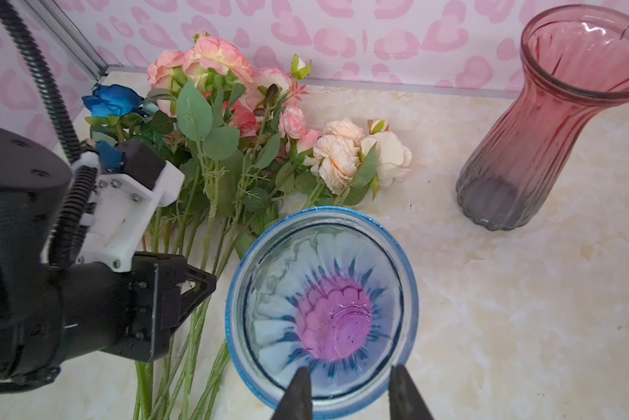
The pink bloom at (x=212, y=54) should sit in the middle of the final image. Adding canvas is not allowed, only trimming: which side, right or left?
right
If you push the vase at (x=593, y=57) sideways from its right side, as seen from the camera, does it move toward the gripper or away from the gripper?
toward the gripper
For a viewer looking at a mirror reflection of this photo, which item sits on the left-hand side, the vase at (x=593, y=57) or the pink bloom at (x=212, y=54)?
the vase
